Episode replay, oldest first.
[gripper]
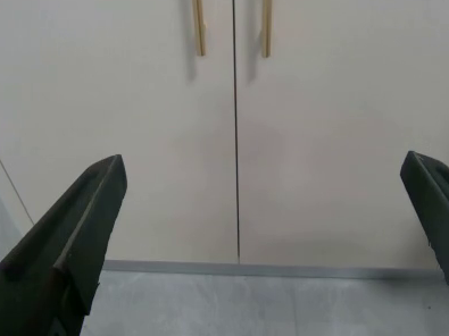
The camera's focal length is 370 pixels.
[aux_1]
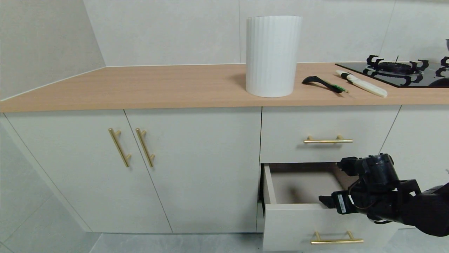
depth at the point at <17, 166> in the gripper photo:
64.5 centimetres
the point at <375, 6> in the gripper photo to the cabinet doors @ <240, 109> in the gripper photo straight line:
22.0 centimetres
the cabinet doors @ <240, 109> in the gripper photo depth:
55.6 centimetres
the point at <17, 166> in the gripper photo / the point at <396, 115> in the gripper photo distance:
61.7 centimetres
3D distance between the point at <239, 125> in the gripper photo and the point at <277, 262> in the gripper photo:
35.4 centimetres
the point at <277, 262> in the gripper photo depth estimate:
78.7 centimetres
